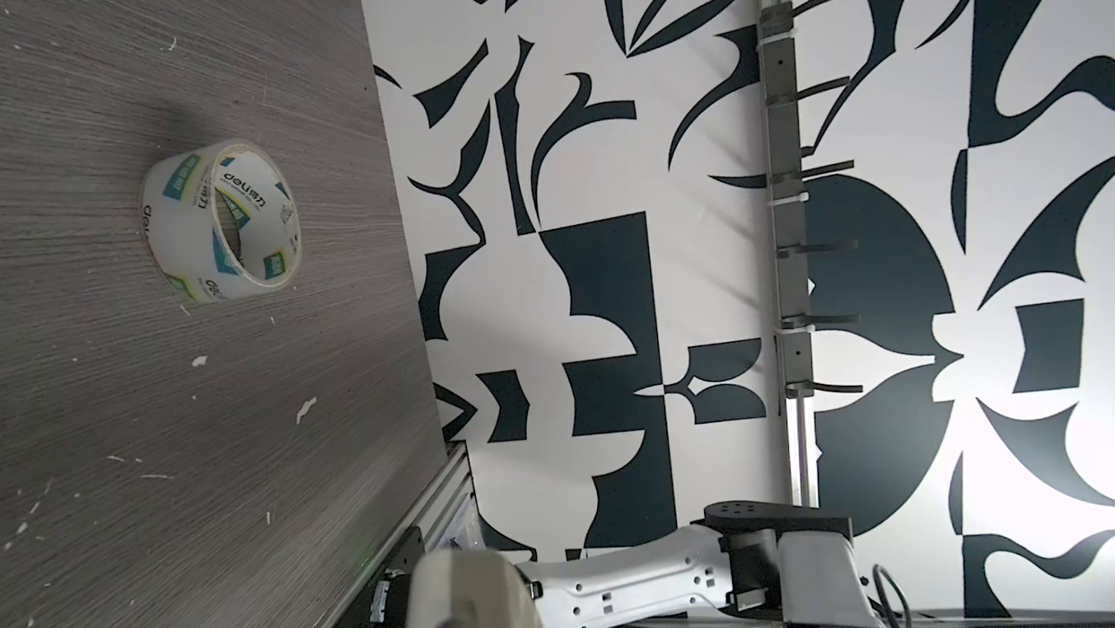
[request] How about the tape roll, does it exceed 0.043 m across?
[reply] Yes
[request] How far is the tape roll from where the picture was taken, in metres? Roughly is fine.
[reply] 0.30
